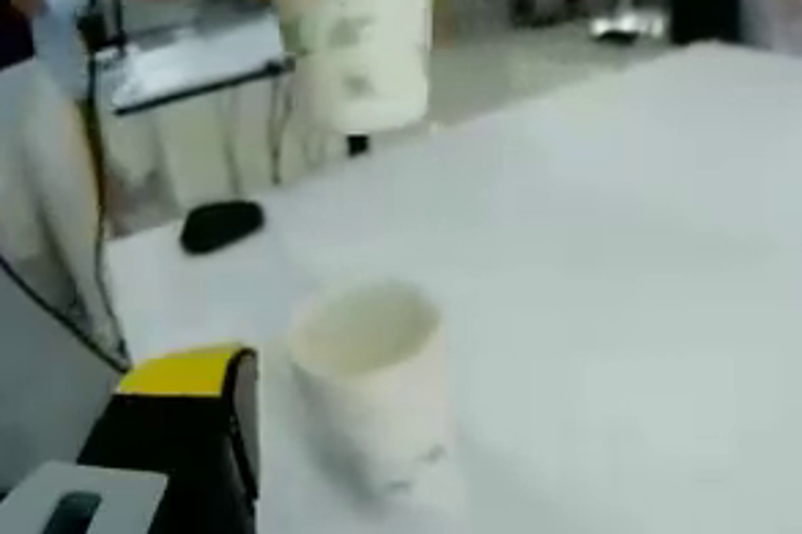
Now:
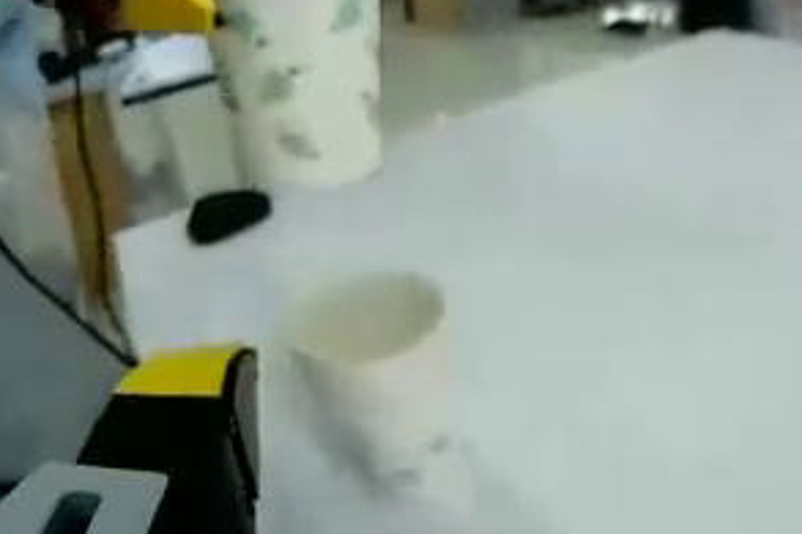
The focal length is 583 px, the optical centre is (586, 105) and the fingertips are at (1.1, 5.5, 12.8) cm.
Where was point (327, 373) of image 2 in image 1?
[320, 387]
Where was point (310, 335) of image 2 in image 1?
[304, 348]
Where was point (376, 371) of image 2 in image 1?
[370, 383]
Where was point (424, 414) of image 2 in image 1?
[419, 425]
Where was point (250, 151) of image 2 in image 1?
[243, 160]
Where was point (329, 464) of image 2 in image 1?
[323, 476]
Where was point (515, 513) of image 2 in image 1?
[508, 521]
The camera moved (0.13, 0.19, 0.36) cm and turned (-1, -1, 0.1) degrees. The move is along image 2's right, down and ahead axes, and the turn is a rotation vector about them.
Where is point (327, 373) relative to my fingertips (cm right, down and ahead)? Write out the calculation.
In image 1: (320, 387)
Lens distortion: too large to triangulate
Depth ≈ 19.4 cm
Right of the camera ≈ -10.1 cm
Down from the camera ≈ 10.5 cm
Offset = (right, down, depth) - fingertips = (-10.1, 10.5, 19.4) - (1.1, 5.5, 12.8) = (-11.2, 5.0, 6.6) cm
Would the fingertips close on that exact spot? no
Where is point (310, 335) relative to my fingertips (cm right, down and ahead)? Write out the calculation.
In image 1: (304, 348)
Lens distortion: too large to triangulate
Depth ≈ 21.8 cm
Right of the camera ≈ -11.9 cm
Down from the camera ≈ 10.0 cm
Offset = (right, down, depth) - fingertips = (-11.9, 10.0, 21.8) - (1.1, 5.5, 12.8) = (-13.0, 4.5, 9.0) cm
Would the fingertips close on that exact spot? no
